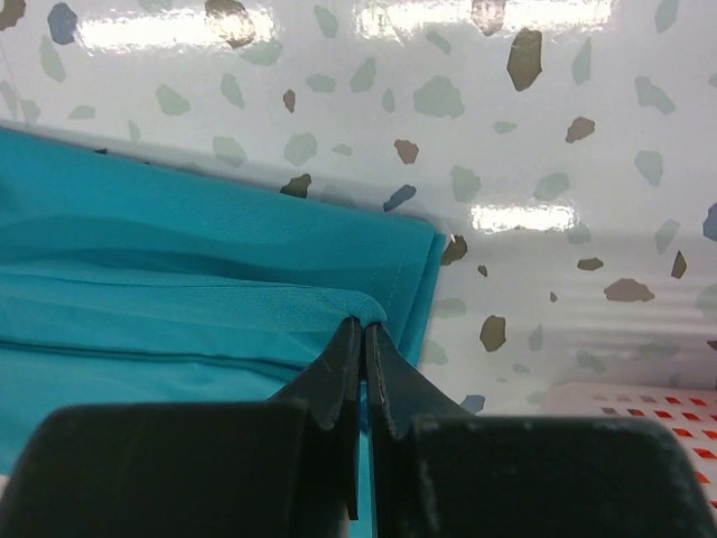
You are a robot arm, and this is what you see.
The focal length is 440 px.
Question: How far away from the viewer does the spot at column 518, row 330 sit? Use a full sentence.
Answer: The distance between the camera and the spot at column 518, row 330 comes out to 21 centimeters.

Question: What's the depth of the spot at column 149, row 101 in this frame? Use a full sentence.
Answer: The spot at column 149, row 101 lies at roughly 19 centimeters from the camera.

Question: How distant is the spot at column 518, row 330 from the spot at column 664, row 124? Use a full sentence.
Answer: A straight line from the spot at column 664, row 124 to the spot at column 518, row 330 would be 10 centimeters long.

Question: does the spot at column 167, row 26 sit further than 7 centimeters away from the lens
(yes/no)
Answer: Yes.

Question: Estimate the distance from the camera to the spot at column 233, row 30. Use a full sentence.
Answer: Along the camera's viewing axis, the spot at column 233, row 30 is 17 centimeters out.

Question: how far apart the spot at column 149, row 101 and the spot at column 233, row 30
Use a full sentence.
Answer: In the real scene, the spot at column 149, row 101 and the spot at column 233, row 30 are separated by 5 centimeters, point to point.

